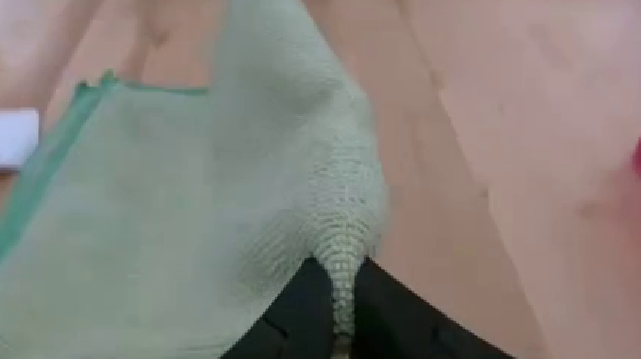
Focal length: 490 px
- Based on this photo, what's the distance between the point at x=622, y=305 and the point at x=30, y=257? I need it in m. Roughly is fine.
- approx. 0.25 meters
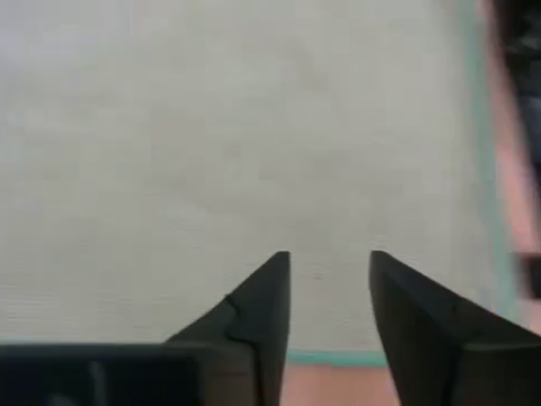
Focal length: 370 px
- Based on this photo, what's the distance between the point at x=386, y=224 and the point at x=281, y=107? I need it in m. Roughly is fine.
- approx. 0.09 meters
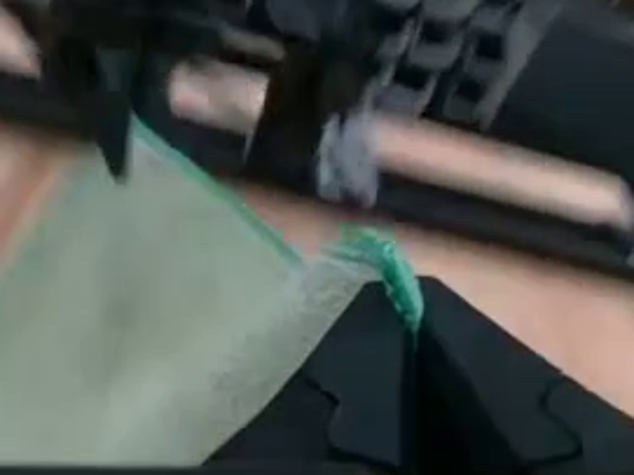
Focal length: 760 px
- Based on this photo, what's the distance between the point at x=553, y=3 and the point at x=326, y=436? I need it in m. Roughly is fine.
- approx. 2.36 meters
